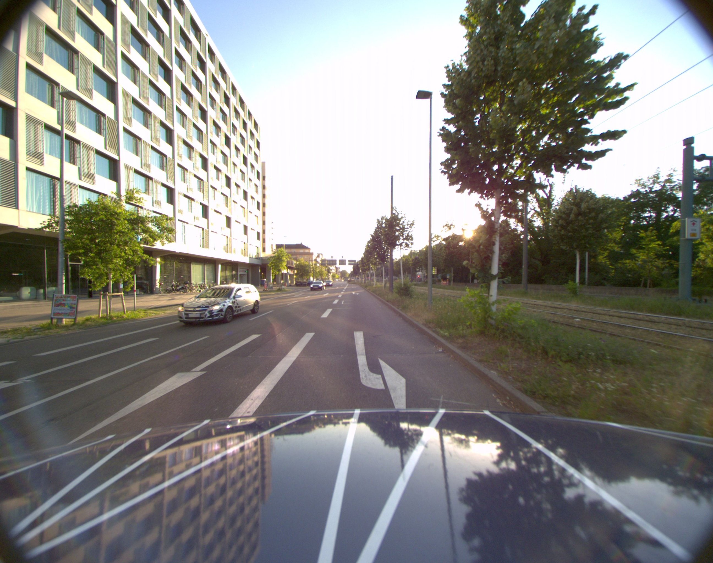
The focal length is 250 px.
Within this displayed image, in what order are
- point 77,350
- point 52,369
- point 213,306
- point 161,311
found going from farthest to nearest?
point 161,311 > point 213,306 > point 77,350 > point 52,369

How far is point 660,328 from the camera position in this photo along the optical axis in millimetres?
7343

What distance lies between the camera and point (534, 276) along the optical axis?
3594cm

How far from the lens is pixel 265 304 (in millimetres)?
18094

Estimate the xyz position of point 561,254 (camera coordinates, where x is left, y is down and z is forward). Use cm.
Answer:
(-2540, -370, 3124)

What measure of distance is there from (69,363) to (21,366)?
937mm

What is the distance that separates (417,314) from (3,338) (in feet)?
44.2

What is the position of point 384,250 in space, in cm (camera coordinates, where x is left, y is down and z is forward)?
(-258, -335, 2471)

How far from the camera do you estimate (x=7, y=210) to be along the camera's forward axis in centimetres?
1252

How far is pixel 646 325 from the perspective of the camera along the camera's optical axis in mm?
7840

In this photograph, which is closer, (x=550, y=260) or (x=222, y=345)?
(x=222, y=345)

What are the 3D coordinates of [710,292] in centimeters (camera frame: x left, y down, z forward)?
(-2456, 56, 1744)

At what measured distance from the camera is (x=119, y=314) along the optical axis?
12.5 metres

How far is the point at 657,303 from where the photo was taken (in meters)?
10.3

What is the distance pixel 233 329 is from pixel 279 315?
122 inches

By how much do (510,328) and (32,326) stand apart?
16.6 m

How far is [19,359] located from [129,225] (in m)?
6.84

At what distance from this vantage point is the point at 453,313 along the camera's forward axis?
9.23 meters

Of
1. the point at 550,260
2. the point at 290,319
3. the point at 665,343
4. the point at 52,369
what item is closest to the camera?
the point at 52,369

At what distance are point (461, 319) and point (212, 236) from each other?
1323 inches

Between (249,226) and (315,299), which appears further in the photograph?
(249,226)

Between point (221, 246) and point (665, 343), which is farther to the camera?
point (221, 246)

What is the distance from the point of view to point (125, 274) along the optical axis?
11911mm
